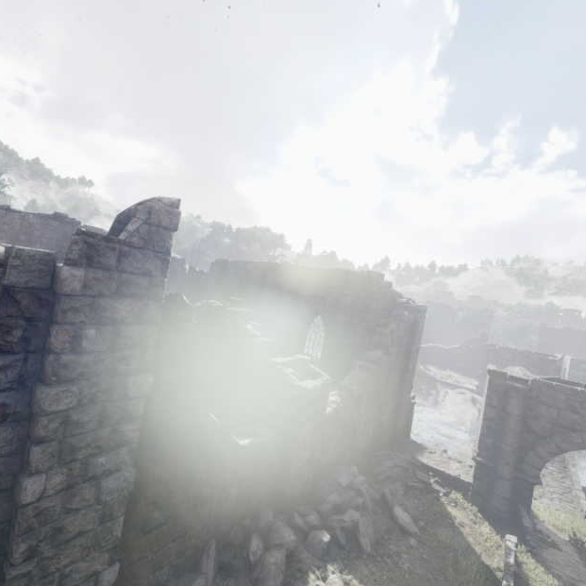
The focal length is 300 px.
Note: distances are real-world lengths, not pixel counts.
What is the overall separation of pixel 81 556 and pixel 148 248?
4.30 meters

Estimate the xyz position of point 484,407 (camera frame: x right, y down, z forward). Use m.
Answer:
(8.05, 4.81, 12.76)

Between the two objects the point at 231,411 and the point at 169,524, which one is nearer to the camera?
the point at 169,524

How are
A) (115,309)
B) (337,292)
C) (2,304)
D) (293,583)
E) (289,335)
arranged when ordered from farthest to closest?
1. (289,335)
2. (337,292)
3. (293,583)
4. (115,309)
5. (2,304)

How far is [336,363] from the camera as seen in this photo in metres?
18.3

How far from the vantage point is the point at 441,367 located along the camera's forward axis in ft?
158

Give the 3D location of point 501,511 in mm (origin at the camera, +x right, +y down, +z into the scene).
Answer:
(8140, 8560, 11859)

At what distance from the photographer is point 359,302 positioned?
17.9 meters

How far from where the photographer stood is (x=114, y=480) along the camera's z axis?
428 centimetres

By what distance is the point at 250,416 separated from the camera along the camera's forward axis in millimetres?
9328

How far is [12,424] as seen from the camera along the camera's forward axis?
3.57 m

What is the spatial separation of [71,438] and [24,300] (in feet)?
5.96

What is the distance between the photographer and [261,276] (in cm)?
2284

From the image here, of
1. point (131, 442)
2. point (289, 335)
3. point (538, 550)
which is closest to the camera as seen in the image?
point (131, 442)

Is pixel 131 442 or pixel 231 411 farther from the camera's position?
pixel 231 411

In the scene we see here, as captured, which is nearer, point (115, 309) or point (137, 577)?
point (115, 309)

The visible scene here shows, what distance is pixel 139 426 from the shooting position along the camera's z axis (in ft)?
14.8

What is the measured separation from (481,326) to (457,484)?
72.6m

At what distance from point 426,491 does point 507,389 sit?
528 centimetres

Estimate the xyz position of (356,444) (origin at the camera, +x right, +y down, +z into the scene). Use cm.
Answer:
(250, 603, 1198)

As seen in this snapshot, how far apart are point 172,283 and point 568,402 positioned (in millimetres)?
26055

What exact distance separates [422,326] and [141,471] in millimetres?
14921

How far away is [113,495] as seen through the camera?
430 cm
